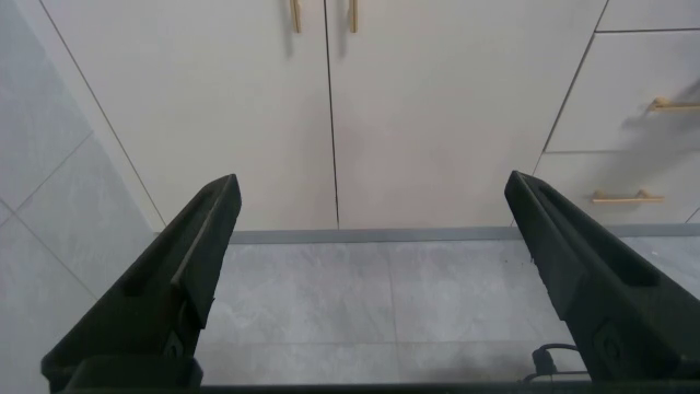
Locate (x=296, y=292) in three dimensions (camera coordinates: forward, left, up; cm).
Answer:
(89.5, 13.6, -23.5)

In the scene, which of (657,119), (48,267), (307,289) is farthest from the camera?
(307,289)

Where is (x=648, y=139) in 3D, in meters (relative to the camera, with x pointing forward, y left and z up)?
(0.718, -0.607, 0.122)

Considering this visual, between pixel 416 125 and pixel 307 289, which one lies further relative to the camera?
pixel 307 289

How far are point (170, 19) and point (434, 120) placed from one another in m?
0.469

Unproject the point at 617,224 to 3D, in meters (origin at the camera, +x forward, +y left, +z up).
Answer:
(0.910, -0.689, -0.067)

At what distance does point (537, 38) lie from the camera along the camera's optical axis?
567 millimetres

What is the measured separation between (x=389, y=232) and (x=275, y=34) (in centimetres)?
59.3

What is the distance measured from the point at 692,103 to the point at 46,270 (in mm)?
1161

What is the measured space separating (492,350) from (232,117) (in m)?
0.734

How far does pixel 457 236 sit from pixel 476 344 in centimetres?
29.4

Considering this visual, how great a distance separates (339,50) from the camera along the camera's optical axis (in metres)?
0.572

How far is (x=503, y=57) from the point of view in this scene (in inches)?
23.12

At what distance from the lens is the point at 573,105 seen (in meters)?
0.654

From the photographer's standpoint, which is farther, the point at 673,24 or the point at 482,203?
the point at 482,203

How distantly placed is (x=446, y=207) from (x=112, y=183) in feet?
2.369

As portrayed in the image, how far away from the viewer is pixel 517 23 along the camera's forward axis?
21.65 inches

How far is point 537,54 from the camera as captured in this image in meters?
0.585

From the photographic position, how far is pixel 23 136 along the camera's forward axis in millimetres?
510

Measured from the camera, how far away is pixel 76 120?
0.611 metres

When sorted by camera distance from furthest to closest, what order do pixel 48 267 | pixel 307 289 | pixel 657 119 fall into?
pixel 307 289, pixel 657 119, pixel 48 267

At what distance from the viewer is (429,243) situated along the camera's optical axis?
990 millimetres

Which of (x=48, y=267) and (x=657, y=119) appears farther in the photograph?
(x=657, y=119)
